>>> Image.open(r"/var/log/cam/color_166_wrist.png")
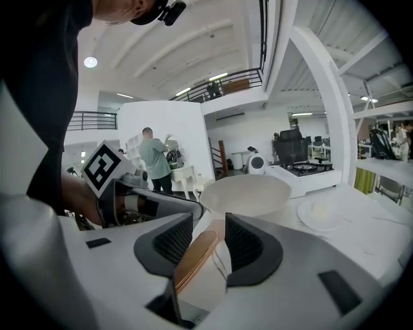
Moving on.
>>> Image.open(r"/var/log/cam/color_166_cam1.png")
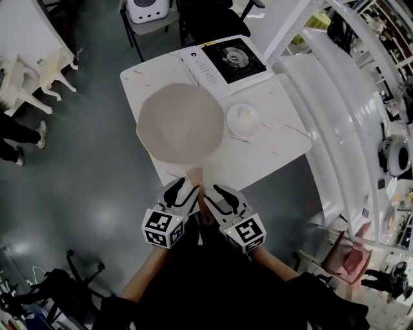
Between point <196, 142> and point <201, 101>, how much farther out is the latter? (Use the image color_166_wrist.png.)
1.44 m behind.
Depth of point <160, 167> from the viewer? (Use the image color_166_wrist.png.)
Estimated at 1.61 m.
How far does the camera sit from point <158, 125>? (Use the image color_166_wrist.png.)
Looks like 2.29 m.
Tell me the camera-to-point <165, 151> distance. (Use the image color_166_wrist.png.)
That's 1.64 m.
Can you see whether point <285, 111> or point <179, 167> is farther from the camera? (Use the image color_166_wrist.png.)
My answer is point <285, 111>.
